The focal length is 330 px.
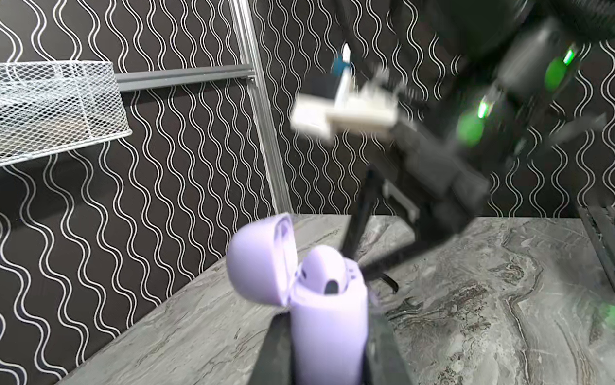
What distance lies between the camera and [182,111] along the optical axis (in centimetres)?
75.6

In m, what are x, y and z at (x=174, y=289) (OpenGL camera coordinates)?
(-0.274, -0.182, -0.742)

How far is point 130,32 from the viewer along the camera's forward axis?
2.159ft

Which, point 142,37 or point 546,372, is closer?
point 546,372

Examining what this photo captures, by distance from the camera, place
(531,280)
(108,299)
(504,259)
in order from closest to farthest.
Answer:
(531,280) → (504,259) → (108,299)

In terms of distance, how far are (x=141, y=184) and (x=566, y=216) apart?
2.824ft

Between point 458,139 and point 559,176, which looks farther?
point 559,176

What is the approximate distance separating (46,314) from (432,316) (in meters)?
0.582

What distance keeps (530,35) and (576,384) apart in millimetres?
339

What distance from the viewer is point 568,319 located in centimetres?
39.9

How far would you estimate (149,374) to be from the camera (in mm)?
509

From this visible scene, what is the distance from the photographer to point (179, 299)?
2.206 ft

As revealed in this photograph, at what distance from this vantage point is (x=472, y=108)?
0.185m

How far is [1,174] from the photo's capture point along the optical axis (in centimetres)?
51.7

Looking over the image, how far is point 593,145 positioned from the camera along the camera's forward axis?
0.562 m

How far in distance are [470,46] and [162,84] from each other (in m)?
0.654

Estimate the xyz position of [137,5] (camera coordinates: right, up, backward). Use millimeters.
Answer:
(-350, 365, -666)

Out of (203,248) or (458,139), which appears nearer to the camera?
(458,139)

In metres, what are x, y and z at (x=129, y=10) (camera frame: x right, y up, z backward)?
(-0.358, 0.346, -0.654)

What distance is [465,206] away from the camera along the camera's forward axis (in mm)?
173

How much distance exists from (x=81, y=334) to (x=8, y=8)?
494 mm

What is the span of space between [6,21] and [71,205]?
0.913ft

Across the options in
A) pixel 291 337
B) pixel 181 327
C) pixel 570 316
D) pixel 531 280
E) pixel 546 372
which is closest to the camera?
pixel 291 337
